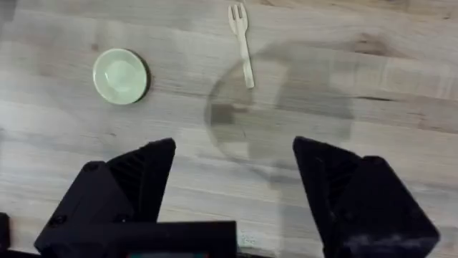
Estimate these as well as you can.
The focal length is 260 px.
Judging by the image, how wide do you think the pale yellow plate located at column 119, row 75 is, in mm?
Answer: 80 mm
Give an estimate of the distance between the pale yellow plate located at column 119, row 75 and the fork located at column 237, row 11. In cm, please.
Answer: 19.2 cm
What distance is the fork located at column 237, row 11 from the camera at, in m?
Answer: 0.353 m
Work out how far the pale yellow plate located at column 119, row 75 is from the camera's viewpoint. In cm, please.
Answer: 38.2 cm
